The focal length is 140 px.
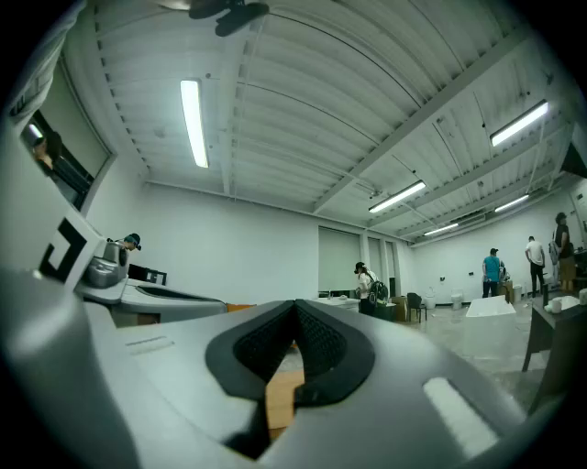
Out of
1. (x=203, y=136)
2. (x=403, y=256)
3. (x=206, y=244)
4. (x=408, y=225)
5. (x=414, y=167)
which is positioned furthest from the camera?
(x=403, y=256)

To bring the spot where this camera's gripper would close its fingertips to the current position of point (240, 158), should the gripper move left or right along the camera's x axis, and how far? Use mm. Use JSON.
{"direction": "left", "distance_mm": 838}

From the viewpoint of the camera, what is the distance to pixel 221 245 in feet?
7.803

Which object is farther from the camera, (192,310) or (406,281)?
(406,281)

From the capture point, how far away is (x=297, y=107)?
1193 millimetres

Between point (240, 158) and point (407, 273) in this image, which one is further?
point (407, 273)

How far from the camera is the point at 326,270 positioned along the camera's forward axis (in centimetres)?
318.8

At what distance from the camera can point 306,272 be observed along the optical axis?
2854 mm

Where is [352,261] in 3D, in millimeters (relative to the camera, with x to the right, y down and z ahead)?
(1567, 810, 3591)

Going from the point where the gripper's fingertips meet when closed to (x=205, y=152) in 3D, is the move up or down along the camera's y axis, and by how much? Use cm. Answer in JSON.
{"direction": "up", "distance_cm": 104.2}

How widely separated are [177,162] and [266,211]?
1982 millimetres

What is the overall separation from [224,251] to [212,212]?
83.5cm

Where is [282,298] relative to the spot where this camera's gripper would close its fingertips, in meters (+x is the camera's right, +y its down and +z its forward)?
(-0.235, 1.223, 2.400)

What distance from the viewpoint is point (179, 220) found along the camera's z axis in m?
2.187

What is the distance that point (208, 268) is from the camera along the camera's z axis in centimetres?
217.3

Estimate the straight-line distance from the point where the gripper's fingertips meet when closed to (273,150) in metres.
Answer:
2.081

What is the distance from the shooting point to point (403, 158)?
1.602 metres

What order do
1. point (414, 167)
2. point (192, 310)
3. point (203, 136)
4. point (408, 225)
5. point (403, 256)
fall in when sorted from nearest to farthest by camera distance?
point (192, 310) < point (203, 136) < point (414, 167) < point (408, 225) < point (403, 256)

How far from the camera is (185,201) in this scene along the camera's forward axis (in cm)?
232.0

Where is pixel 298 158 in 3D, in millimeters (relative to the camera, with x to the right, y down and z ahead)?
(45, -1088, 1910)

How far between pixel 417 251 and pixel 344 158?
514.1 centimetres

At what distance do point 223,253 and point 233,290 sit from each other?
2.308 ft

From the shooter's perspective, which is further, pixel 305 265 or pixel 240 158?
pixel 305 265

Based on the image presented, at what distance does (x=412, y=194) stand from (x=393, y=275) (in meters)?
3.067

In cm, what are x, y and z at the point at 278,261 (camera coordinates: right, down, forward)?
(-34.1, 58.7, 269.9)

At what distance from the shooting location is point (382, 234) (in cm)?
428.3

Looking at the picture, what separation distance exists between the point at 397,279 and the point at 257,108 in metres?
5.704
